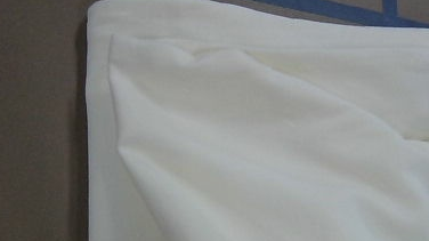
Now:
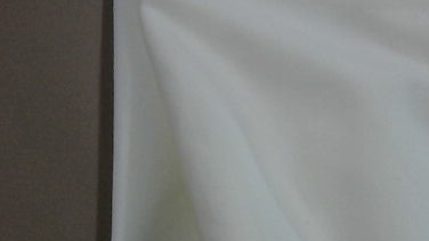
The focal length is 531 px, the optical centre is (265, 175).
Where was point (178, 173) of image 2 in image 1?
out of view
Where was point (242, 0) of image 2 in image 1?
[199, 125]
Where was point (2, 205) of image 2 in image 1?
out of view
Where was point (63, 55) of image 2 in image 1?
[36, 183]
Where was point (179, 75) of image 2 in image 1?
[141, 201]
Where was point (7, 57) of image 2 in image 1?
out of view
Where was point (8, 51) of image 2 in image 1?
out of view
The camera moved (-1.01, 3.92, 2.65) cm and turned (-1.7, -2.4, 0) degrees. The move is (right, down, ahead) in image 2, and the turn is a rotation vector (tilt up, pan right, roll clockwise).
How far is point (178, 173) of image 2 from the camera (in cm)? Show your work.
Same point in image 1: out of view, so can't triangulate
Estimated depth: about 18.7 cm
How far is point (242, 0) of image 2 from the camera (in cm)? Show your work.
Same point in image 1: (199, 125)
Lens distortion: small
Without the rotation = (199, 125) rotated by (1.7, 2.4, 0) degrees = (221, 109)
Shift in y = 109 - 0 = 109 px
Pixels from centre = 109 - 175 = -66 px
Depth = (focal length * move down - pixels from centre * move ahead) / shift = (531 * 3.92 - (-66) * 2.65) / 109 = (2081.52 - (-174.9)) / 109 = 2256.42 / 109 = 20.7 cm
